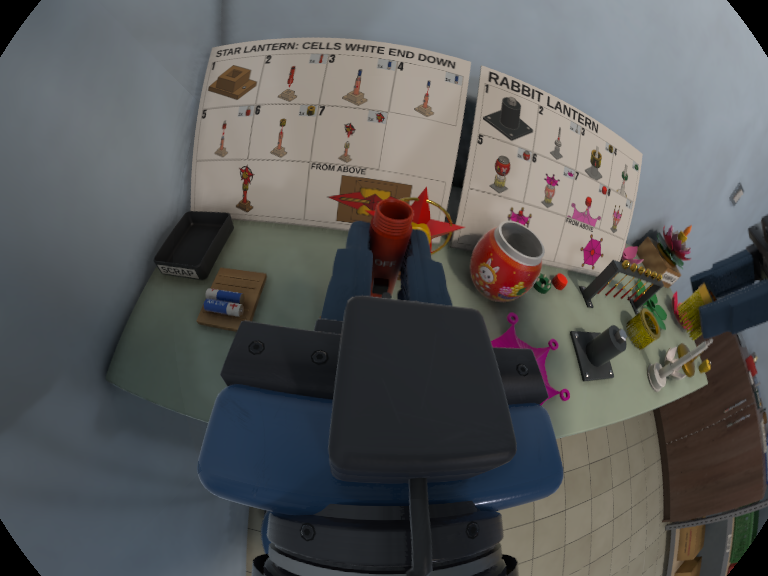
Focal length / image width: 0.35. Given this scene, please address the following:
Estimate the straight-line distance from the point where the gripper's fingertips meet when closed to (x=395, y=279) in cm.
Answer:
2.2

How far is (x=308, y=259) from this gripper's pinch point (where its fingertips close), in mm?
224

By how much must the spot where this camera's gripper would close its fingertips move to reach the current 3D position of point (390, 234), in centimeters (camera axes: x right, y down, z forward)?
(0.2, -0.1, -2.6)

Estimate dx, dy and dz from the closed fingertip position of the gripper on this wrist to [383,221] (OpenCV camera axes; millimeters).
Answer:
(-1, -7, -30)

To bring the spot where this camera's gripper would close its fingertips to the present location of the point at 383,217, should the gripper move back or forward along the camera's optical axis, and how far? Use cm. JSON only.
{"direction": "back", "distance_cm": 3.2}

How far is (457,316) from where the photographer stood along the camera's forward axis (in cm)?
5.6

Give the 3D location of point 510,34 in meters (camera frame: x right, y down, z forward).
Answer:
(0.211, -0.423, 0.272)

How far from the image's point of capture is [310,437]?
5.1 cm

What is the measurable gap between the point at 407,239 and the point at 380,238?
0.014 meters

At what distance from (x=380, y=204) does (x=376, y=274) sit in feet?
0.135

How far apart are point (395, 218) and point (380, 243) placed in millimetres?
19

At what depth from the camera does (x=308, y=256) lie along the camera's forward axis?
1.175 feet

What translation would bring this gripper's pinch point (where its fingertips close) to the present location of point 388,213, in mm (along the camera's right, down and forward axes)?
(1, -15, -16)

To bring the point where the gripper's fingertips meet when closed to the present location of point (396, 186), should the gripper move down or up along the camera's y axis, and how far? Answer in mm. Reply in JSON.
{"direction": "up", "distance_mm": 122}

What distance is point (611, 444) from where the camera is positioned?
949mm

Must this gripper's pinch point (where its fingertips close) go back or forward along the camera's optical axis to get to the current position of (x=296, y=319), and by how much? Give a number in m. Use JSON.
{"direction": "forward", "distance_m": 0.143}

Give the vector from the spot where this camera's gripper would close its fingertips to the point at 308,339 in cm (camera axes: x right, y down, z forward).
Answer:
(-2.2, 3.9, -8.5)

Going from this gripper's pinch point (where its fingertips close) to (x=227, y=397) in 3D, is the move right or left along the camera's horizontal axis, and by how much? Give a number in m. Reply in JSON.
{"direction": "left", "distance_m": 0.038}

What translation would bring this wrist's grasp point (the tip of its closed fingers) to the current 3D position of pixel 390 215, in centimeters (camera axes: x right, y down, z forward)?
(0.2, -1.4, -1.5)

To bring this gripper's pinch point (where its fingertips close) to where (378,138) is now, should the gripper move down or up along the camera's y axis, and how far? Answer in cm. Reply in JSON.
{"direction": "up", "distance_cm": 18.7}
